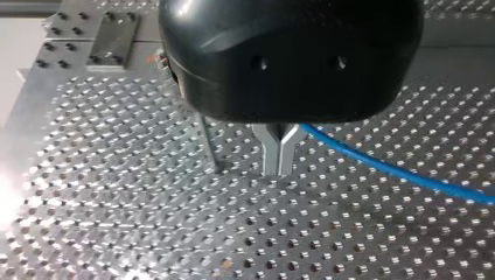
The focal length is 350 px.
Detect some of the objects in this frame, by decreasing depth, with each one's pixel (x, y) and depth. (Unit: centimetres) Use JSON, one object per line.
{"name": "rectangular metal plate", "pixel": [111, 48], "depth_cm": 46.0}
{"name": "thin metal rod", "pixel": [209, 152], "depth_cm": 34.3}

